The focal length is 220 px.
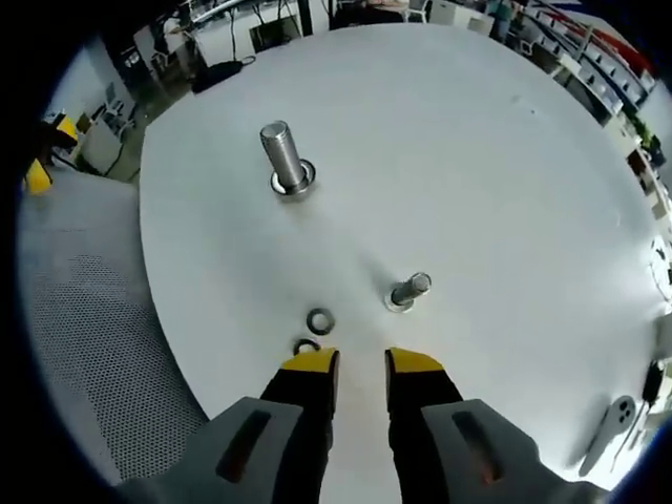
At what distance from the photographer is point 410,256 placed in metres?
0.157

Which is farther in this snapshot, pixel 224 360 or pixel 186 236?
pixel 186 236

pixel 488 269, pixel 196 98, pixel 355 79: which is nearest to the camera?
pixel 488 269

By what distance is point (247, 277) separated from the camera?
0.154 metres

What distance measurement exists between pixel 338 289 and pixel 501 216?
0.510 feet

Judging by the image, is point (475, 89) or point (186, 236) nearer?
point (186, 236)

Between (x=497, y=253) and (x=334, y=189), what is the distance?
0.145 meters

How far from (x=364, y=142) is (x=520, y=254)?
0.177m

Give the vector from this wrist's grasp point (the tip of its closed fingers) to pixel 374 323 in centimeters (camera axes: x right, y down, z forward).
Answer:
(0.3, -0.8, 1.5)

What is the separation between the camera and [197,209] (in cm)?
17.5

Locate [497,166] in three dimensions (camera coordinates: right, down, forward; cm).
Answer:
(15.3, -9.1, 18.6)

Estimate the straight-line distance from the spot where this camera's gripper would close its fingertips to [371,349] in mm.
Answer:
13

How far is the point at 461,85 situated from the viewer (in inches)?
9.54

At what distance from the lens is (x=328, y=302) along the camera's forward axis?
0.484 feet

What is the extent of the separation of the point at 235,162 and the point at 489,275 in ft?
0.839

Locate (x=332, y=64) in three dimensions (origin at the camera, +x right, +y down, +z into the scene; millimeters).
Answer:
(-32, -300, 259)

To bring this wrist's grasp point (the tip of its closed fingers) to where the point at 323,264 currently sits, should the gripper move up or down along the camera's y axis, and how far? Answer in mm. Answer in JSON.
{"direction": "up", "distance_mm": 47}

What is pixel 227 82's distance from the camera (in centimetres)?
26.7

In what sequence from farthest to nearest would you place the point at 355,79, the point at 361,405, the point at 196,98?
the point at 196,98 > the point at 355,79 > the point at 361,405

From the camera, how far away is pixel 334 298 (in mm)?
148

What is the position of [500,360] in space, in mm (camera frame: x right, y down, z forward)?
(114, 83, 129)

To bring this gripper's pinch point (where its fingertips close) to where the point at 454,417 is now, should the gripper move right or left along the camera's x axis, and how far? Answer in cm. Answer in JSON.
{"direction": "right", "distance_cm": 2.0}

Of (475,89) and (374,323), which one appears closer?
(374,323)

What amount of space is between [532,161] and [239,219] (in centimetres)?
33.4

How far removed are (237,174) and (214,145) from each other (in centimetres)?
7.5

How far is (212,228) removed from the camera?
0.168 m

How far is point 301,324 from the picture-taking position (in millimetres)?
143
